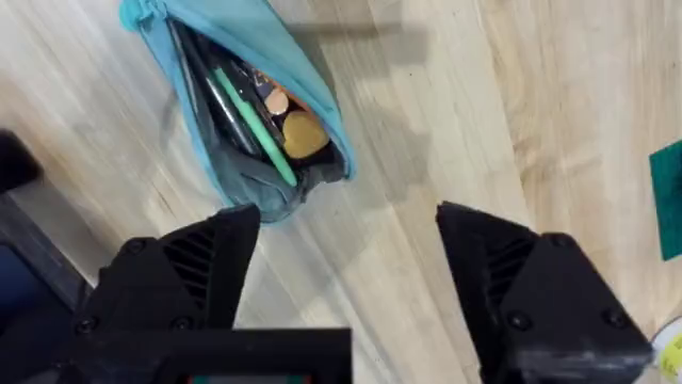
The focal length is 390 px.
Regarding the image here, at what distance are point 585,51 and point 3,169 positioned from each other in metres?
0.528

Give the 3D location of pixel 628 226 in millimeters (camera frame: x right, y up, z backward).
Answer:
(336, -48, -463)

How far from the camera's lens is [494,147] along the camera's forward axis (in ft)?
1.302

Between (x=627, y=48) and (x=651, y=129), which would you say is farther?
(x=651, y=129)

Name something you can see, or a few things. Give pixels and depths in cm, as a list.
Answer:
- light green pen (259, 132): 31.3 cm

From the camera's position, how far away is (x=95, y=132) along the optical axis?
0.337m

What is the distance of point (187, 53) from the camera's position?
0.922ft

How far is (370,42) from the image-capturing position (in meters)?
0.339

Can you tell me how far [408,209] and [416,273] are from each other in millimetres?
84

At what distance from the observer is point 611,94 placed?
39.2cm

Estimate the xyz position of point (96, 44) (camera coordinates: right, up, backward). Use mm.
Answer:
(-199, 114, -310)

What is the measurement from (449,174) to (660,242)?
0.993 ft

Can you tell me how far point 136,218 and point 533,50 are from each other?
40.6 centimetres

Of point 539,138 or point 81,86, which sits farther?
point 539,138

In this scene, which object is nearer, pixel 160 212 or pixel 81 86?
pixel 81 86

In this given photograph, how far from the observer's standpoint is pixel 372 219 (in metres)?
0.410

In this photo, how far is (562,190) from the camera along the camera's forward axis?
0.430 metres

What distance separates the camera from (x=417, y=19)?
0.338 meters
